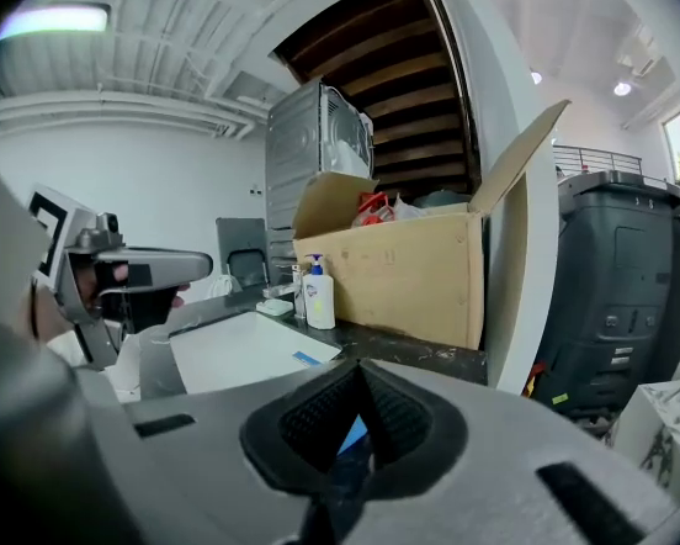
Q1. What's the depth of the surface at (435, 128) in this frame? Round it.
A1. 1.3 metres

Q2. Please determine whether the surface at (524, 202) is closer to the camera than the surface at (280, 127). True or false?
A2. true

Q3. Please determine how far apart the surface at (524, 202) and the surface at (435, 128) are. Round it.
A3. 1.5 metres

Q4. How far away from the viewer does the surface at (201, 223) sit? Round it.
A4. 2.0 metres

